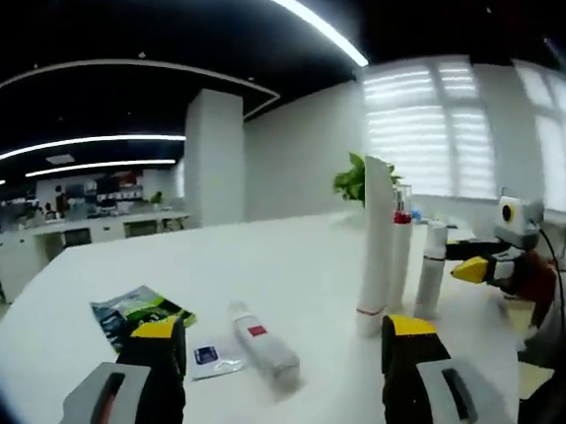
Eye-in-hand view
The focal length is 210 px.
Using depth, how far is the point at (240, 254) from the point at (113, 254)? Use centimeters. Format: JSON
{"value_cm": 42.6}

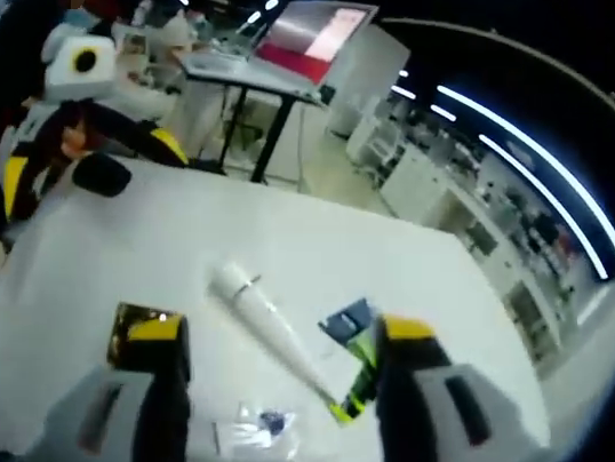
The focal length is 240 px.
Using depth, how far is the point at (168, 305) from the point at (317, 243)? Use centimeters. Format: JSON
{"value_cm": 24.9}

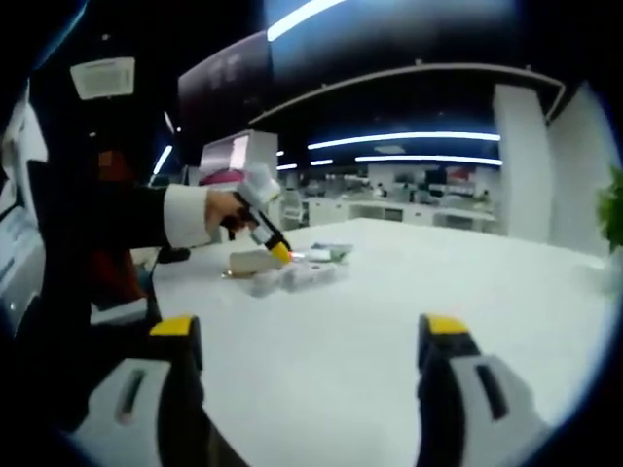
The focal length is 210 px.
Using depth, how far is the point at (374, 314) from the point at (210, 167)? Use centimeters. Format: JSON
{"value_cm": 92.0}

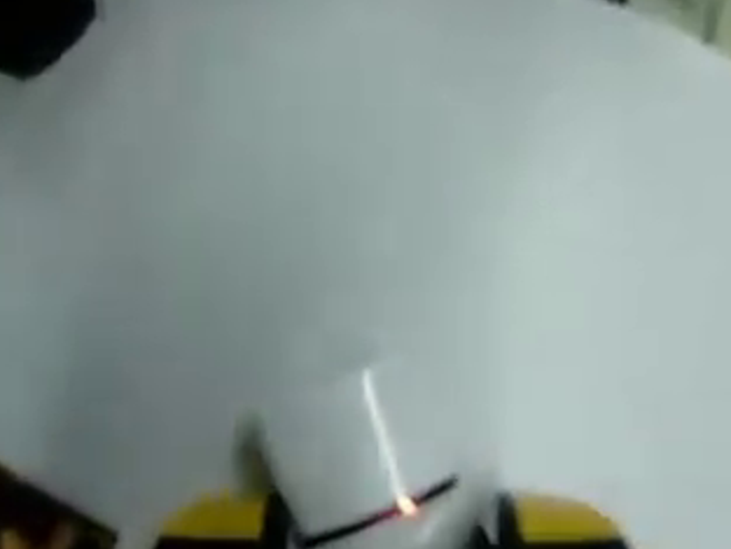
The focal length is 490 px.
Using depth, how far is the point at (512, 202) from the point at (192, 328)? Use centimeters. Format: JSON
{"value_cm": 11.1}

